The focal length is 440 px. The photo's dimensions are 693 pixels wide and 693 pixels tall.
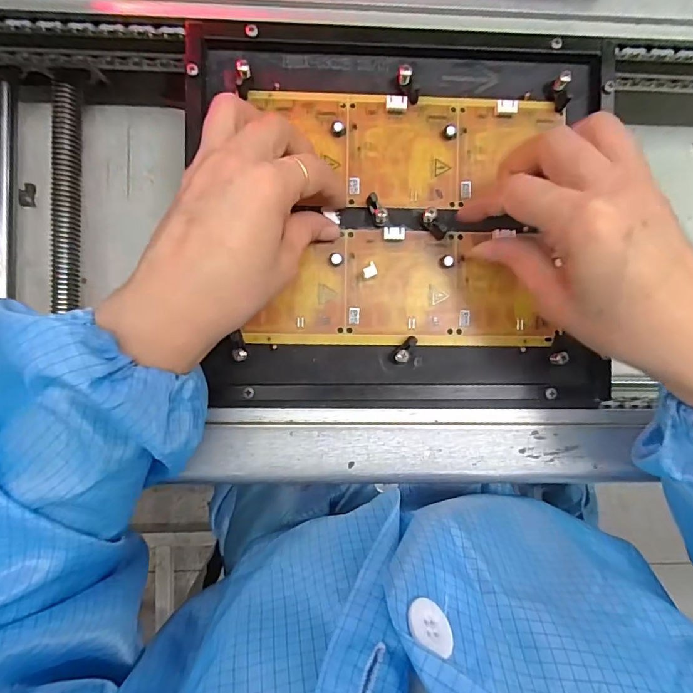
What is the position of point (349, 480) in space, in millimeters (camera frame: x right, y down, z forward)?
(2, 85, 281)

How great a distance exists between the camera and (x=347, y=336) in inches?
11.25

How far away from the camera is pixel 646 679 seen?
0.548 feet

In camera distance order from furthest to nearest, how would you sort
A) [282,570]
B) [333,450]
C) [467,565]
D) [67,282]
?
[67,282] > [333,450] > [282,570] > [467,565]

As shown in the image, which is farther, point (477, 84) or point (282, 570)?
point (477, 84)

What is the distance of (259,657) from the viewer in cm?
18.3

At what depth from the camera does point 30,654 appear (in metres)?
0.19

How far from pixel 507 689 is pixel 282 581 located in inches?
4.22

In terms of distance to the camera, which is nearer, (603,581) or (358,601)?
(358,601)

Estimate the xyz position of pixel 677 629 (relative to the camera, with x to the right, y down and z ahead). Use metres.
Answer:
(0.143, 0.123, 0.192)

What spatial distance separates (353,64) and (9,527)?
31.3 cm

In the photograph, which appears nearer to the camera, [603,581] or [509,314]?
[603,581]

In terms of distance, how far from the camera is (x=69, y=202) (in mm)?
344

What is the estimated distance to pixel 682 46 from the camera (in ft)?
0.97

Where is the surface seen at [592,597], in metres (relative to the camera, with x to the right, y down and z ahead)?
(0.111, 0.113, 0.200)

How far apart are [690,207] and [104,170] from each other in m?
0.52

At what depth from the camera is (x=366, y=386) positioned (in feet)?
0.94

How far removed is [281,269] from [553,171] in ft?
0.47

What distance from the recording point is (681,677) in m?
0.17

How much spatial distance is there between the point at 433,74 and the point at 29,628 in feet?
1.20

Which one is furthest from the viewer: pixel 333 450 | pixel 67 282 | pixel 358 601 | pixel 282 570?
pixel 67 282

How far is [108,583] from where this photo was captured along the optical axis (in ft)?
0.78

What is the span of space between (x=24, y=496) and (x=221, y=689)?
115 millimetres
